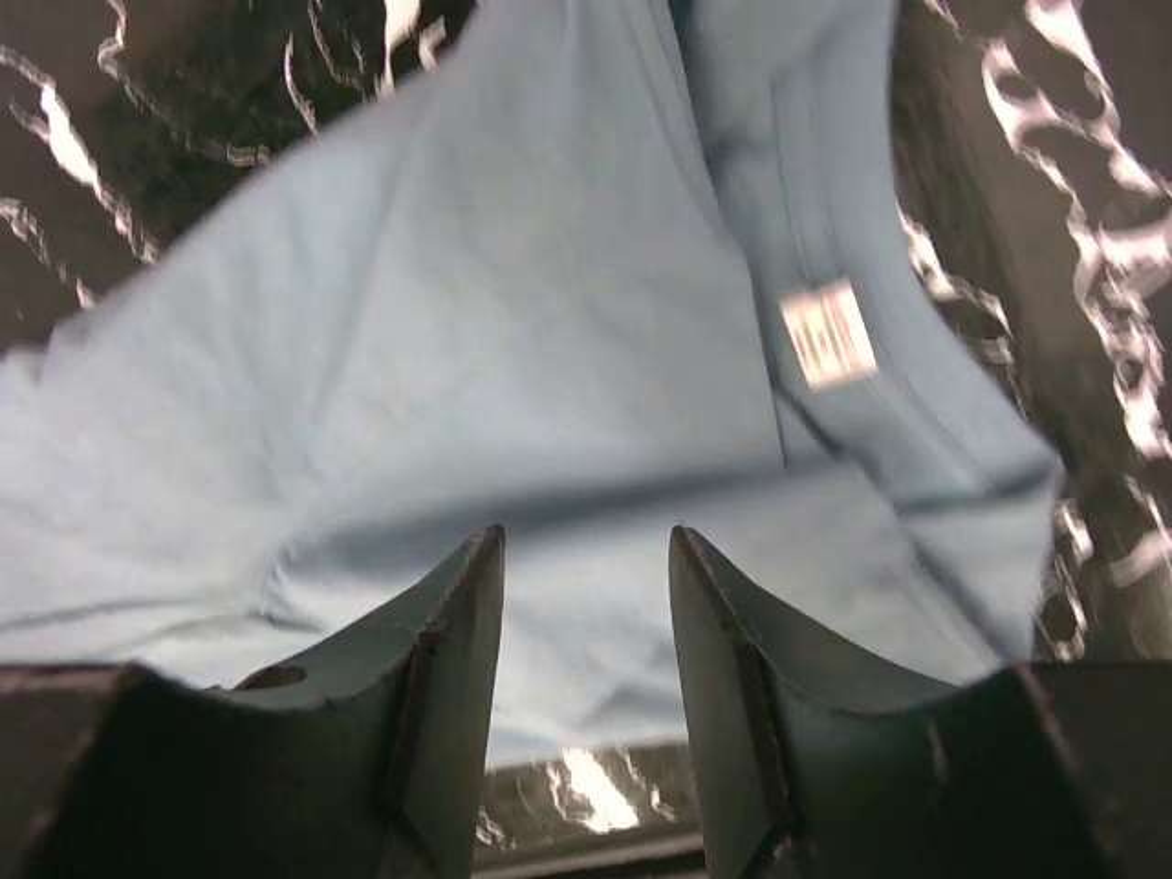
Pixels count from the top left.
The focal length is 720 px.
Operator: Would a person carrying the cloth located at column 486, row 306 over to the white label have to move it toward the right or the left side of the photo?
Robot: Right.
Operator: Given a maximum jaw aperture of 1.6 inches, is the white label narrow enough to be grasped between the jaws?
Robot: Yes.
